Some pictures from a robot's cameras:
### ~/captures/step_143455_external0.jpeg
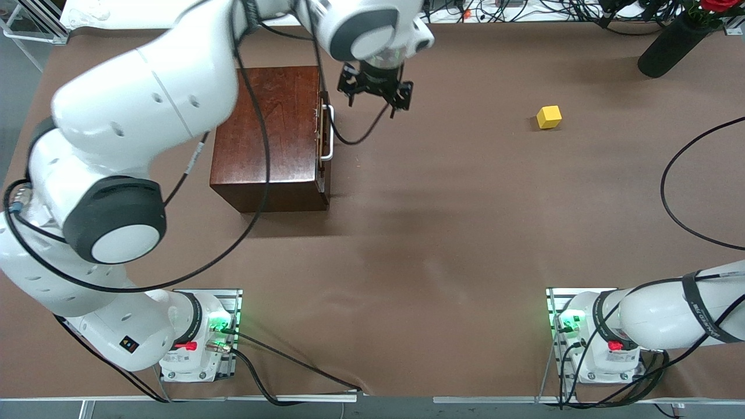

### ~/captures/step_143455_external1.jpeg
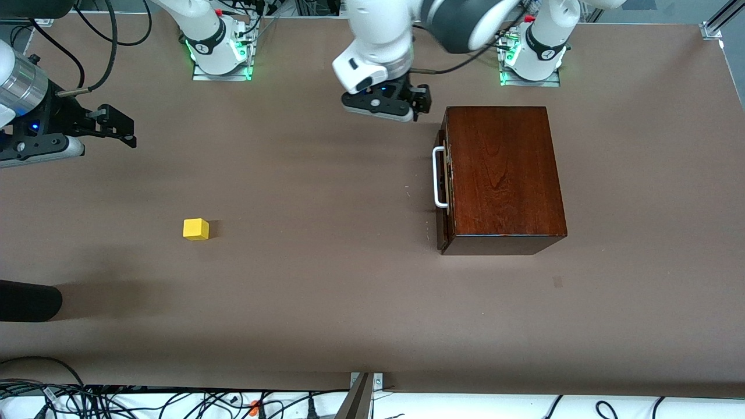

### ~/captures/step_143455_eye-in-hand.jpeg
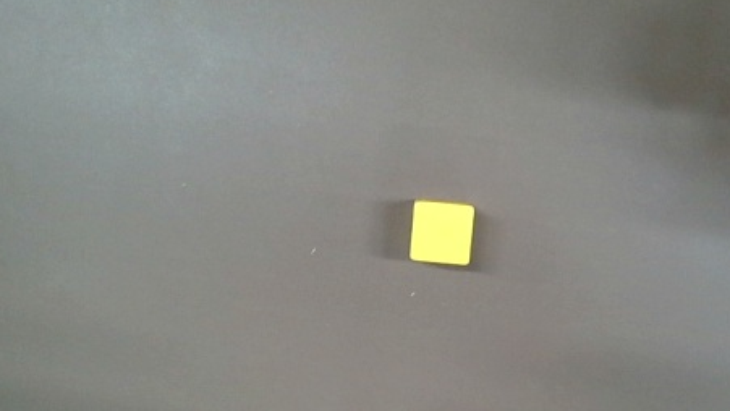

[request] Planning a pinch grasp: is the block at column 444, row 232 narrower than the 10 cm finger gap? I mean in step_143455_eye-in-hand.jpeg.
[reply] Yes
